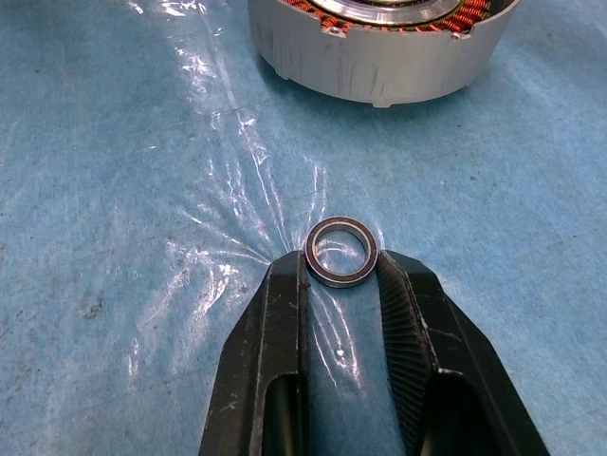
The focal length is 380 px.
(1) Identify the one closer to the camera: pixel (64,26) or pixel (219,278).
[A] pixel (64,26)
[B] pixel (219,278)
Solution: B
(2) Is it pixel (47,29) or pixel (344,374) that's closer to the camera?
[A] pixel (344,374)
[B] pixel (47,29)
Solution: A
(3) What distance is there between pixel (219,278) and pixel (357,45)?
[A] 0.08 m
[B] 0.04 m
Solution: A
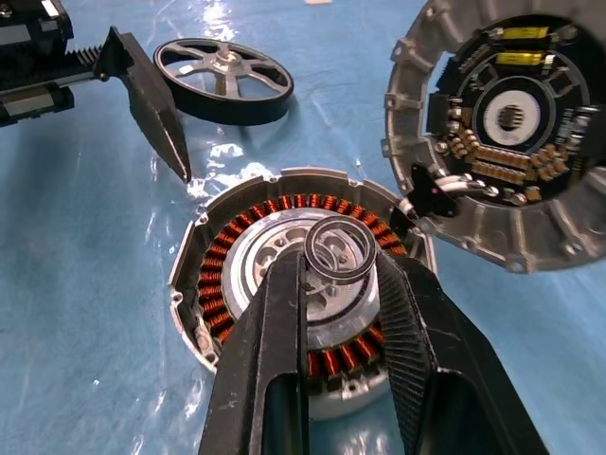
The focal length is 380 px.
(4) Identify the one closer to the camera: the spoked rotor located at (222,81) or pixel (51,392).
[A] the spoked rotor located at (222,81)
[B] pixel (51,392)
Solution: B
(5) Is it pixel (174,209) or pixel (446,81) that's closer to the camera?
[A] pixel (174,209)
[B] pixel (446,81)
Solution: B
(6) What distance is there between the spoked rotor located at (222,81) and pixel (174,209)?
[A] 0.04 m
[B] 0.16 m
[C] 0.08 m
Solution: C
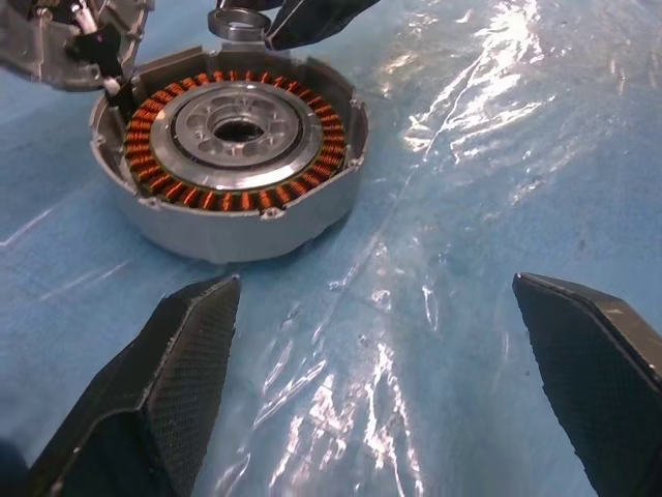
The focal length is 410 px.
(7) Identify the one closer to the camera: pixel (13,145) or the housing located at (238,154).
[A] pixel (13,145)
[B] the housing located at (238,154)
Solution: B
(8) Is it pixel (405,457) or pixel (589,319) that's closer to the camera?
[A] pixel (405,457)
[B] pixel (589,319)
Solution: B
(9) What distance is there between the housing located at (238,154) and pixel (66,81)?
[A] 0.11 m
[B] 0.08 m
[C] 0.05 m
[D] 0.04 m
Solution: C
